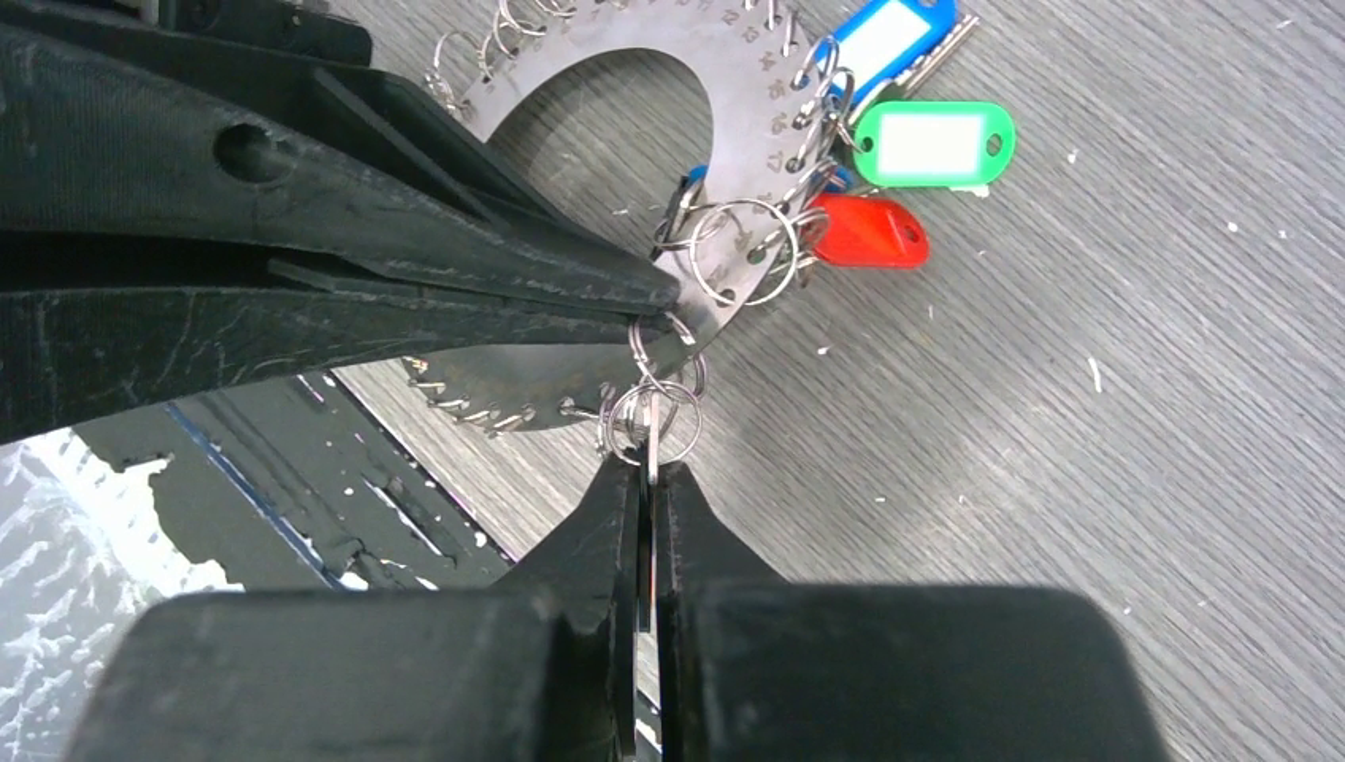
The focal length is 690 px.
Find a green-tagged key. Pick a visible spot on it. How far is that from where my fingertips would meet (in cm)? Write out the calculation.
Where the fingertips would meet: pixel (650, 473), depth ~ 14.9 cm
Green-tagged key: pixel (936, 143), depth ~ 18.0 cm
Forward = object depth - fingertip depth = 18.0 - 14.9 = 3.1 cm
Right of the fingertips ~ 7.5 cm
Down from the fingertips ~ -8.3 cm
Total distance = sqrt(forward**2 + right**2 + down**2) = sqrt(3.1**2 + 7.5**2 + (-8.3)**2) = 11.6 cm
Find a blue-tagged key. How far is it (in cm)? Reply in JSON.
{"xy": [903, 35], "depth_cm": 18.6}
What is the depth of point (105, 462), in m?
0.280
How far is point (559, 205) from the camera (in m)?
0.225
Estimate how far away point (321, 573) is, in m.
0.262
